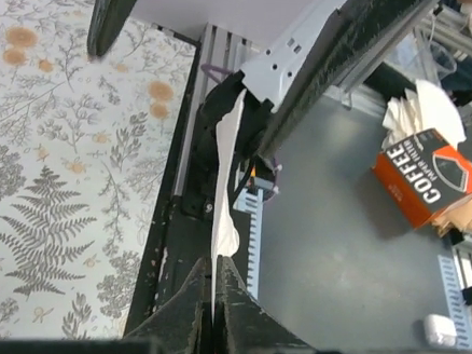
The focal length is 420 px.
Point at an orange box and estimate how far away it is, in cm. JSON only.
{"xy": [426, 175], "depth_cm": 68.1}
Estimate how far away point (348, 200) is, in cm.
68.9
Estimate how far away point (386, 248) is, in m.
0.669
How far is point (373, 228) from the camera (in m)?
0.680
